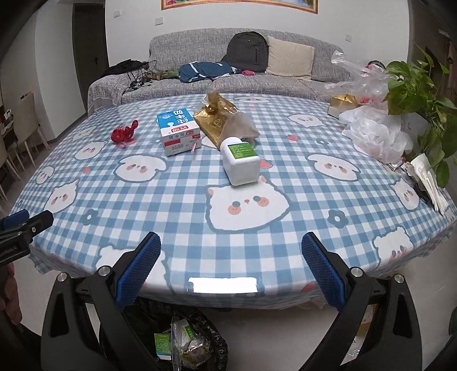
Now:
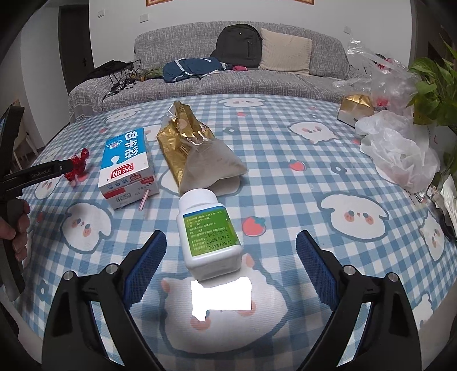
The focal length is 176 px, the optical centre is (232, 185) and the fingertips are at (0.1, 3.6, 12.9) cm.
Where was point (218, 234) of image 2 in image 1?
[248, 152]
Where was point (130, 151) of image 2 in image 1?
[181, 120]
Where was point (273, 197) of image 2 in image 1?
[276, 152]
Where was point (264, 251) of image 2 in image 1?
[272, 175]
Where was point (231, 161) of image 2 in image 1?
[251, 128]
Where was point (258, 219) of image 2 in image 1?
[267, 161]
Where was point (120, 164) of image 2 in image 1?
[176, 126]
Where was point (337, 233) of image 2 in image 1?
[319, 172]
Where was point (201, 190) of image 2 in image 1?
[236, 137]
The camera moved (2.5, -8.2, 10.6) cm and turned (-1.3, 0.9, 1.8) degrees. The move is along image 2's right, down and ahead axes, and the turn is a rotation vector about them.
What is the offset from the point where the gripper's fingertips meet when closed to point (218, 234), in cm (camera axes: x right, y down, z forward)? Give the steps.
Same point in image 1: (248, 152)
Lens distortion: small
Corrected for the turn = (248, 152) rotated by (1.3, -0.9, -1.8) degrees = (244, 147)
Disparity in y = 147 - 234 = -87 px
Pixels from centre = 147 - 185 = -38 px
Depth = (focal length * move down - pixels from centre * move ahead) / disparity = (176 * (-8.2) - (-38) * 10.6) / (-87) = (-1443.2 - (-402.8)) / (-87) = -1040.4 / (-87) = 12.0 cm
Right of the camera = (x - centre x) * depth / focal length = (218 - 232) * 12.0 / 176 = -1.0 cm
Down from the camera = (y - centre y) * depth / focal length = (234 - 185) * 12.0 / 176 = 3.3 cm
From the fingertips = (right, down, depth) - fingertips = (-1.0, 3.3, 12.0) - (0.1, 3.6, 12.9) = (-1.1, -0.3, -0.9) cm
Would the fingertips close on that exact spot? yes
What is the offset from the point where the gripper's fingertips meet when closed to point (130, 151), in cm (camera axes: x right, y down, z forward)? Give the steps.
Same point in image 1: (181, 120)
Lens distortion: too large to triangulate
Estimated depth ~ 19.2 cm
Right of the camera ~ -13.0 cm
Down from the camera ~ -4.4 cm
From the fingertips = (right, down, depth) - fingertips = (-13.0, -4.4, 19.2) - (0.1, 3.6, 12.9) = (-13.1, -8.0, 6.3) cm
Would the fingertips close on that exact spot? no
